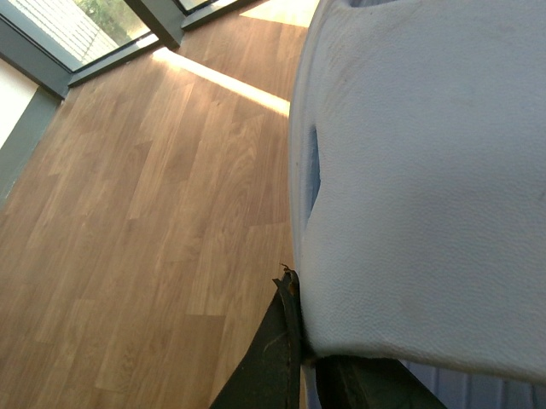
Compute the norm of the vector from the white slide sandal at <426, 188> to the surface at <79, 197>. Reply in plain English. As the crow flies, the white slide sandal at <426, 188> to the surface at <79, 197> is 1327 mm.
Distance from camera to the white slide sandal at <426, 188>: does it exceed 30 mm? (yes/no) yes
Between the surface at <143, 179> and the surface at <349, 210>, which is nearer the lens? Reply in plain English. Of the surface at <349, 210> and the surface at <143, 179>, nearest the camera position is the surface at <349, 210>.
